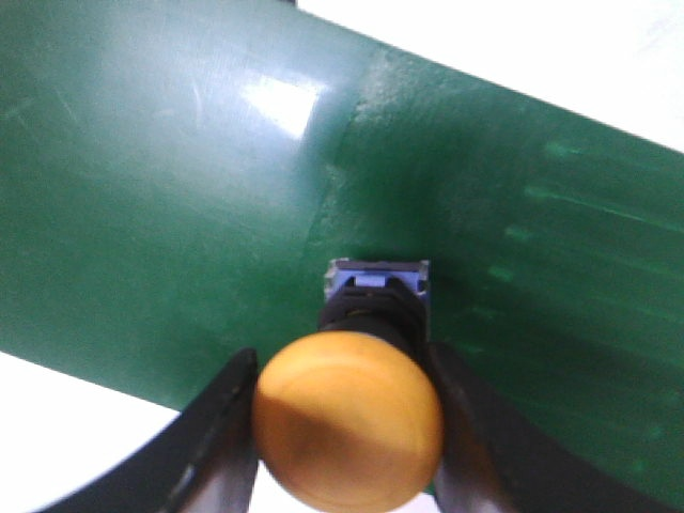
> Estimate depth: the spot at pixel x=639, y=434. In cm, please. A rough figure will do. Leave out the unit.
19
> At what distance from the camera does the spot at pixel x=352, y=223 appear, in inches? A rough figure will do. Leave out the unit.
7
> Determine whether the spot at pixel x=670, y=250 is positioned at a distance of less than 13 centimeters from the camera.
no
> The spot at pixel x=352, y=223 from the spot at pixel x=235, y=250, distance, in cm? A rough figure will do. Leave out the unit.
4
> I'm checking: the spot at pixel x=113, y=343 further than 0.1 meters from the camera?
yes
